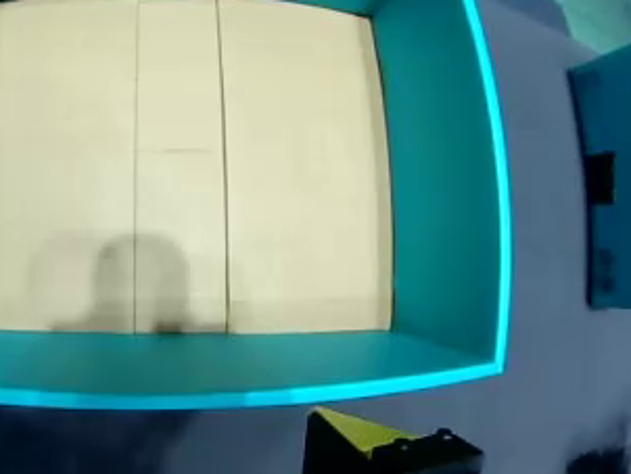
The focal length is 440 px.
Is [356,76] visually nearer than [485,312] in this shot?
No

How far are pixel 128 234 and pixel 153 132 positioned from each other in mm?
80

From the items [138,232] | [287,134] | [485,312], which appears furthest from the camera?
[287,134]

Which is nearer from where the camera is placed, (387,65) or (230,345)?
(230,345)

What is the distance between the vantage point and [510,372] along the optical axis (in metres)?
0.444

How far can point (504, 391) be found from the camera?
1.447ft

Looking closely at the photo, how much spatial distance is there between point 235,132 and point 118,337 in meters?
0.177

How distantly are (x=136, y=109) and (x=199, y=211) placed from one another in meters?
0.092

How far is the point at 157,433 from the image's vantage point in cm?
30.9

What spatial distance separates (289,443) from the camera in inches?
13.75

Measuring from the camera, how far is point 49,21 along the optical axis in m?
0.278

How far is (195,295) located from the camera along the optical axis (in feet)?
1.032

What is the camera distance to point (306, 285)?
13.62 inches

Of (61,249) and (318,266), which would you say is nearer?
(61,249)

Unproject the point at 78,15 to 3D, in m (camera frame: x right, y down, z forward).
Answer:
(-0.175, -0.184, 0.287)

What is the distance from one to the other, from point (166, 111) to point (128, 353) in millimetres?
181

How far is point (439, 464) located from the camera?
0.234ft

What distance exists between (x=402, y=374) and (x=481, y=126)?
0.156m

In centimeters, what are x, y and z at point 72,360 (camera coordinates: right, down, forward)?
(-13.3, 7.0, 21.4)

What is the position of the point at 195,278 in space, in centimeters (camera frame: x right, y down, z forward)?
(-8.8, 3.1, 31.5)

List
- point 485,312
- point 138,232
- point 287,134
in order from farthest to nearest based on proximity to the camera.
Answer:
point 287,134
point 138,232
point 485,312

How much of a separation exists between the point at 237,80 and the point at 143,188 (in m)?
0.115

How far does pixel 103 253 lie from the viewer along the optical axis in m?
0.292
